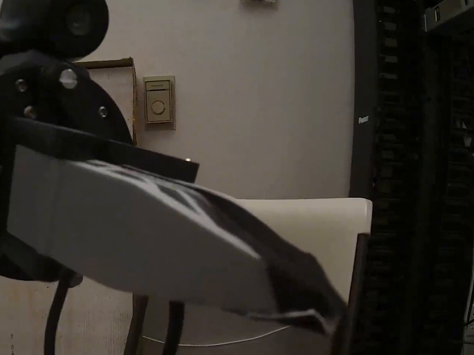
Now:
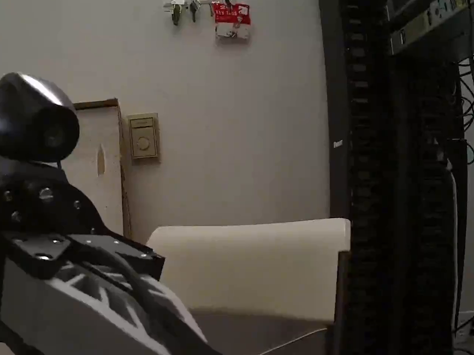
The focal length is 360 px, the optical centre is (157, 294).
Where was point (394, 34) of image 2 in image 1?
[428, 11]
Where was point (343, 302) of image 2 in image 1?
[358, 286]
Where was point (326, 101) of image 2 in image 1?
[353, 74]
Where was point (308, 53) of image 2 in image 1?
[337, 23]
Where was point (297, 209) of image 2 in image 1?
[315, 186]
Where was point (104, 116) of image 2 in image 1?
[118, 75]
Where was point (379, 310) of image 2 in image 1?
[392, 297]
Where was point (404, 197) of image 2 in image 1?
[428, 181]
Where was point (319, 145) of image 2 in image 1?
[343, 121]
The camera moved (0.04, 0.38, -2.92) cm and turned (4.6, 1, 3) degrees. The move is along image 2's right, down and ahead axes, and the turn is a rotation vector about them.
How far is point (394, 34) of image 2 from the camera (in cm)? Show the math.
Match in image 1: (428, 11)
Lens distortion: too large to triangulate
Depth ≈ 73.6 cm
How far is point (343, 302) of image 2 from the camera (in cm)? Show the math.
Match in image 1: (358, 286)
Lens distortion: too large to triangulate
Depth ≈ 66.8 cm
